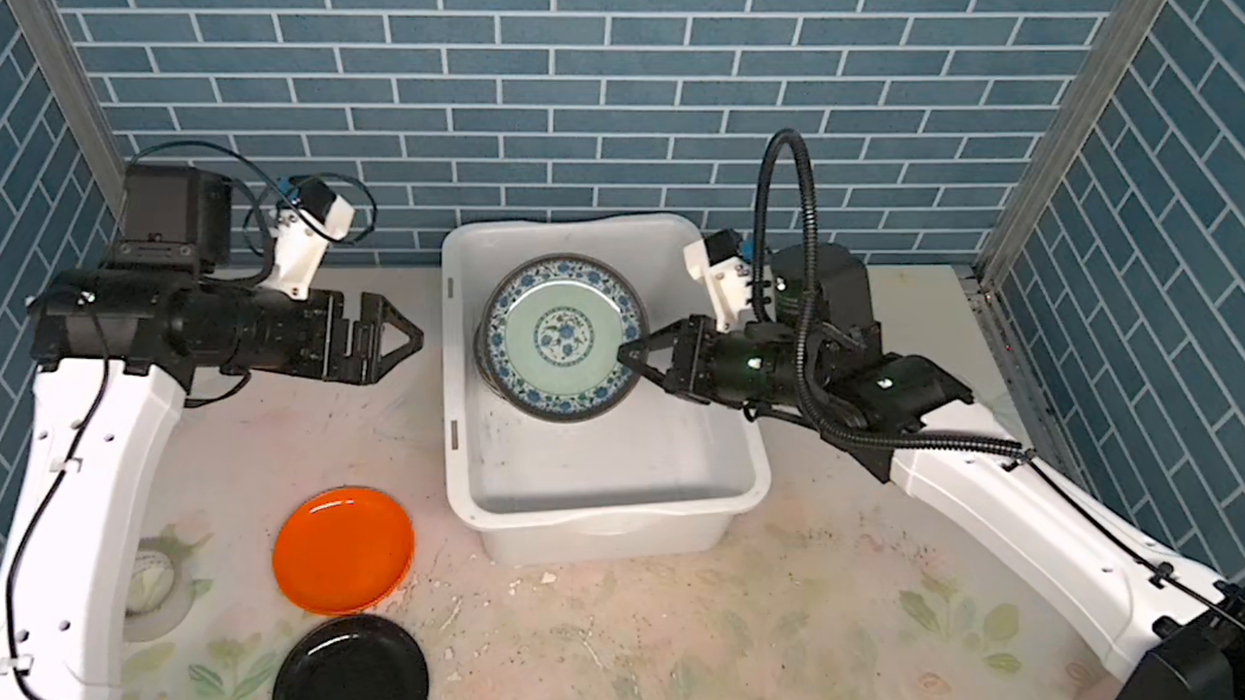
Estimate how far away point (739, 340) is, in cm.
69.9
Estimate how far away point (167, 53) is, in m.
1.01
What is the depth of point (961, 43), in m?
1.01
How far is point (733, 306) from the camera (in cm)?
73.0
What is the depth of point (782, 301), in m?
0.64
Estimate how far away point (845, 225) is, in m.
1.22
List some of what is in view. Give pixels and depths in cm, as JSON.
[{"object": "black plate", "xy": [352, 689], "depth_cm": 85.6}]
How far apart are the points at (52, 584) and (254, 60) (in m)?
0.76
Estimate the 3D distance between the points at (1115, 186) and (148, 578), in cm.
117.3
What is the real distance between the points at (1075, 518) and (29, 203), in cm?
101.9
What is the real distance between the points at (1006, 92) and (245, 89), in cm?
92.1
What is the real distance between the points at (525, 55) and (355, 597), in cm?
62.9
